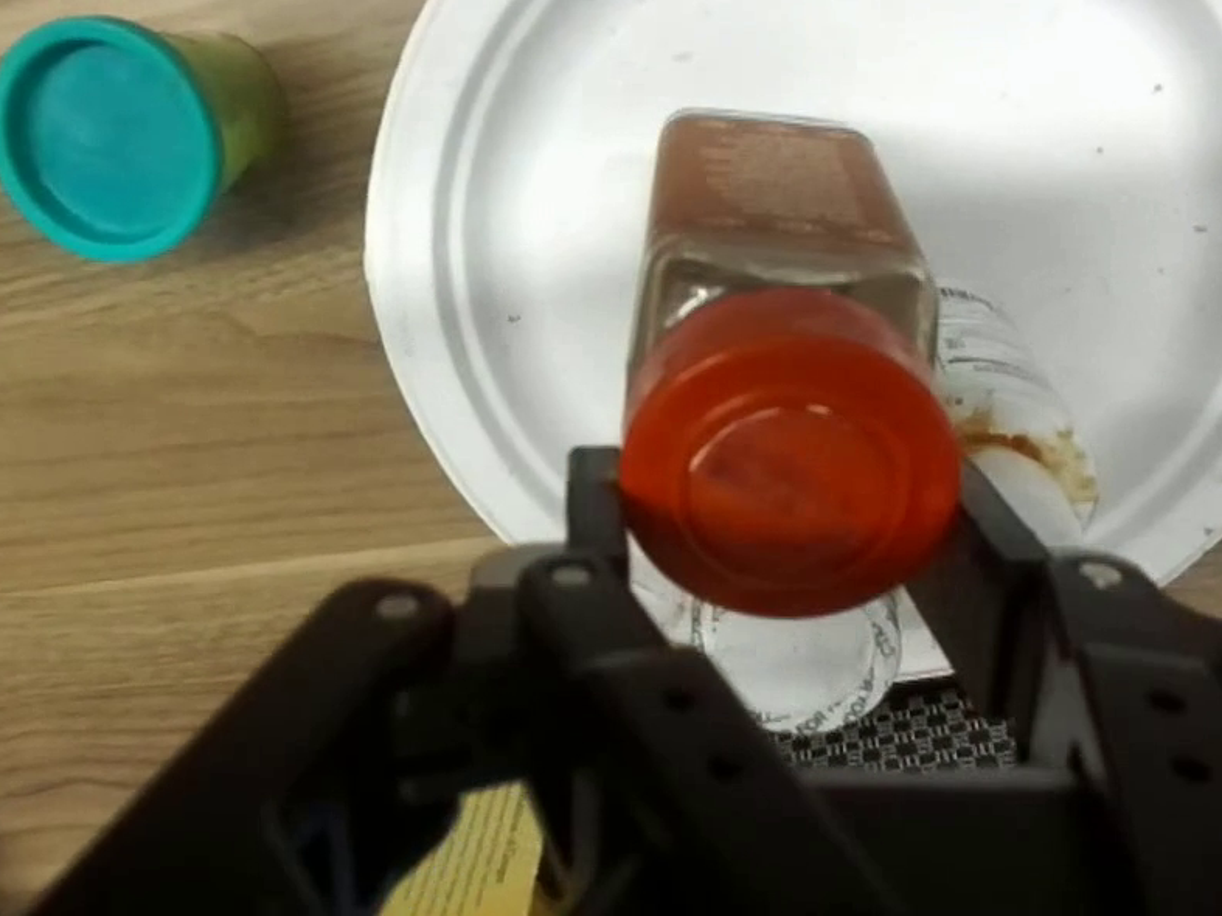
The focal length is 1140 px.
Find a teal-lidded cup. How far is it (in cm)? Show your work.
Position in the image: (132, 111)
Edges: (114, 259), (150, 29)
Span in pixels = √((150 - 114)² + (259 - 29)²) = 233 px
Physical span ≈ 4.9 cm
Depth = focal length × physical span / span in pixels = 1140 × 4.9 / 233 = 24.0 cm
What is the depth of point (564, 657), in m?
0.108
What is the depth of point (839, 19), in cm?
25.3
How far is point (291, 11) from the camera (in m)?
0.276
